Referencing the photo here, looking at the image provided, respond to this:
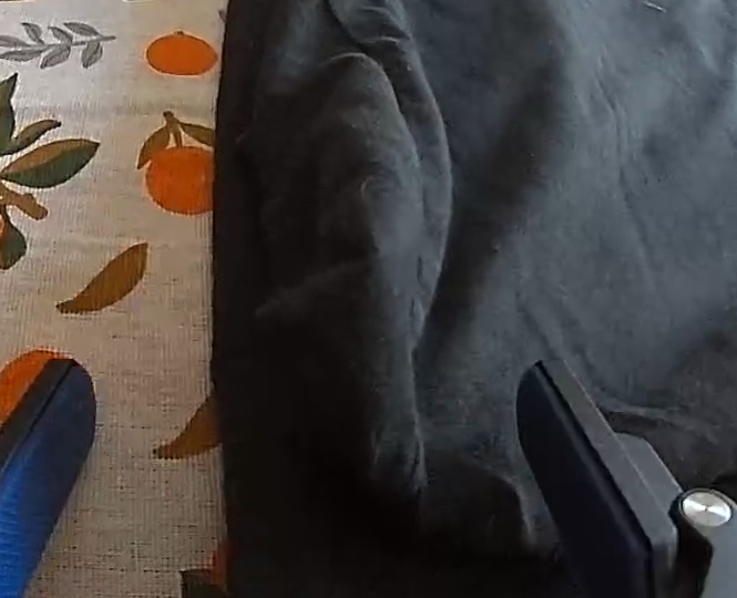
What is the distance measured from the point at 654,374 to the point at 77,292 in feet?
0.396

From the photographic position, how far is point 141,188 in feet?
0.454

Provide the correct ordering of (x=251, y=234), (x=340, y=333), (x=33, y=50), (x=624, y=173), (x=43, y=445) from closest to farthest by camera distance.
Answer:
(x=43, y=445) → (x=340, y=333) → (x=251, y=234) → (x=33, y=50) → (x=624, y=173)

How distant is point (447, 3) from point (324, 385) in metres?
0.137

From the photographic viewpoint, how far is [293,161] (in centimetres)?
13.2

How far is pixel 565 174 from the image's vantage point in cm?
16.2

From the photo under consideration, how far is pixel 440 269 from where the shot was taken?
136 mm

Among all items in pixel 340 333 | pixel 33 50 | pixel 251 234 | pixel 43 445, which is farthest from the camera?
pixel 33 50

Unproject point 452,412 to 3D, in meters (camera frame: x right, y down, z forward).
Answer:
(0.015, 0.020, 0.120)

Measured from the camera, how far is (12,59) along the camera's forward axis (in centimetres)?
15.0

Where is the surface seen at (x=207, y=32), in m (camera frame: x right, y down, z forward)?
(-0.044, -0.073, 0.175)

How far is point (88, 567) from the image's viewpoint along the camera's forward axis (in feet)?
0.309

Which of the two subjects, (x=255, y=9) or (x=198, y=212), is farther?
(x=255, y=9)

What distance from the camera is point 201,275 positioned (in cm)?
13.0

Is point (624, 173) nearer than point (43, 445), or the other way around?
point (43, 445)

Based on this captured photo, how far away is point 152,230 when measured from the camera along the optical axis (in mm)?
133

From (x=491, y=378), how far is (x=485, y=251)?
0.096 ft

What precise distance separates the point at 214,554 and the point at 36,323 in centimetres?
5.2

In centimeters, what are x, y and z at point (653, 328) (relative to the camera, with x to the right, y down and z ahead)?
(6.6, 0.8, 15.0)

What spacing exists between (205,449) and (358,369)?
2.9cm

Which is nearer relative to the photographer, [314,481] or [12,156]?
[314,481]

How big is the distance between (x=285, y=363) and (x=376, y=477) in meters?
0.027

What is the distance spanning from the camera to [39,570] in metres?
0.091
